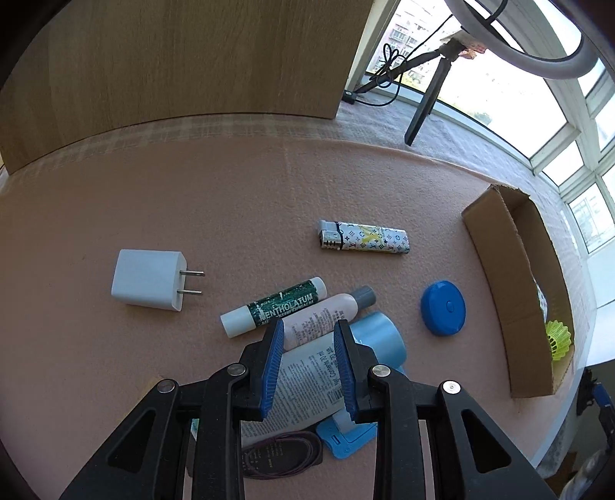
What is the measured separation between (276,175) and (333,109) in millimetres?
137

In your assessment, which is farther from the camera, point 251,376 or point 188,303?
point 188,303

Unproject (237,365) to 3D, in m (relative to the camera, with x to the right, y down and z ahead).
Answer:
(-0.026, 0.037, 0.078)

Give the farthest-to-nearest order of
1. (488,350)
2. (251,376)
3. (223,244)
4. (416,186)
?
(416,186), (488,350), (223,244), (251,376)

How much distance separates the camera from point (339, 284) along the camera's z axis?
174mm

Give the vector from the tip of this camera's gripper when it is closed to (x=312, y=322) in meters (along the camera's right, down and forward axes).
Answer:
(0.002, 0.001, 0.008)

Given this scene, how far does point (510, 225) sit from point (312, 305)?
0.22m

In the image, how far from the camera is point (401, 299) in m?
0.18

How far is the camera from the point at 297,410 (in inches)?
4.32

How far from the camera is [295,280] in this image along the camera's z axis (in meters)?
0.17

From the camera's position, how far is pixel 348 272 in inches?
7.08

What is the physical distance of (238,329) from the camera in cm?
13.3

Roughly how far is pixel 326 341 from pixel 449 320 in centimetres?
11.5

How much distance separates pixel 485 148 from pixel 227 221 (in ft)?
2.06

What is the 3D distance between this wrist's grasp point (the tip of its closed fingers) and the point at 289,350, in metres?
0.02

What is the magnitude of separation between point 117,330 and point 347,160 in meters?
0.26

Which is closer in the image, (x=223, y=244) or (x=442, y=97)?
(x=223, y=244)

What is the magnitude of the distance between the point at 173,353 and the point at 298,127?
254 millimetres

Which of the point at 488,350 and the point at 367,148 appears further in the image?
the point at 367,148

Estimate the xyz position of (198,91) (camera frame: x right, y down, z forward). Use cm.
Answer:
(-12.1, -18.7, 18.9)

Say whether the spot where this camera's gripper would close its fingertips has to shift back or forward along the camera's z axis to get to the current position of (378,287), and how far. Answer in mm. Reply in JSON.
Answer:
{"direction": "forward", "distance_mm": 51}

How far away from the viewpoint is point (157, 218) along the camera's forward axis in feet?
0.52

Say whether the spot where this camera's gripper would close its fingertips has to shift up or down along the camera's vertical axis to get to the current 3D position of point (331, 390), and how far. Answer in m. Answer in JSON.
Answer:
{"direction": "down", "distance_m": 0.036}

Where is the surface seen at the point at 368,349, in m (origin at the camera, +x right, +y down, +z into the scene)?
(0.025, 0.036, 0.091)

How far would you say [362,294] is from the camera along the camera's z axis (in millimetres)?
158

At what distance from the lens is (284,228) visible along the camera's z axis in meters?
0.18

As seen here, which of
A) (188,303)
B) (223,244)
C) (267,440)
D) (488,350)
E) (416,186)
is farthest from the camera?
(416,186)
